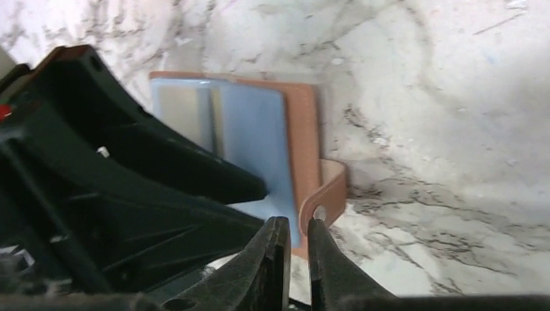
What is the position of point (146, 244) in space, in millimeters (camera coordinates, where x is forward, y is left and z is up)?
(197, 60, -42)

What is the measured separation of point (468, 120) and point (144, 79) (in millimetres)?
252

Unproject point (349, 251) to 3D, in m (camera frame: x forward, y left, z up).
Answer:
(0.224, -0.042, -0.054)

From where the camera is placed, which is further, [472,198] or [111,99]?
[111,99]

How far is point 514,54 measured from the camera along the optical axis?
0.14 m

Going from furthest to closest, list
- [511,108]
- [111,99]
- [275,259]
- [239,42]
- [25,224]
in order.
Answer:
[239,42], [111,99], [25,224], [511,108], [275,259]

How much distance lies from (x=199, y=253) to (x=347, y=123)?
0.328 ft

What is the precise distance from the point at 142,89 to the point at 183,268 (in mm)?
181

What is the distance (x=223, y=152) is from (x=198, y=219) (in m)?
0.08

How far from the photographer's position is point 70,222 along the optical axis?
175 mm

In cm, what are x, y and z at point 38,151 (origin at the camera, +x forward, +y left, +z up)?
(15.4, 8.4, 0.1)

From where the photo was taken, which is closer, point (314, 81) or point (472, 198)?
point (472, 198)

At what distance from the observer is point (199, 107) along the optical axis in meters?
0.27

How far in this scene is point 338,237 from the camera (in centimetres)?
22.8

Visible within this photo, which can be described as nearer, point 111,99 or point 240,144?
point 111,99

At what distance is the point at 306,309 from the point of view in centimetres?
26.6

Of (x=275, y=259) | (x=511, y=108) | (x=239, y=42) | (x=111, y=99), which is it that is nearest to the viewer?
(x=275, y=259)

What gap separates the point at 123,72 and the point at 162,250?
0.668 ft

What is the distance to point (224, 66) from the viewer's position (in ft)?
0.86

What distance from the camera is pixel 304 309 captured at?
268 mm

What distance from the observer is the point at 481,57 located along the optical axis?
15.3 cm

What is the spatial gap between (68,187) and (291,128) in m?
0.11

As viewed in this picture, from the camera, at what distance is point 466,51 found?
0.514 ft
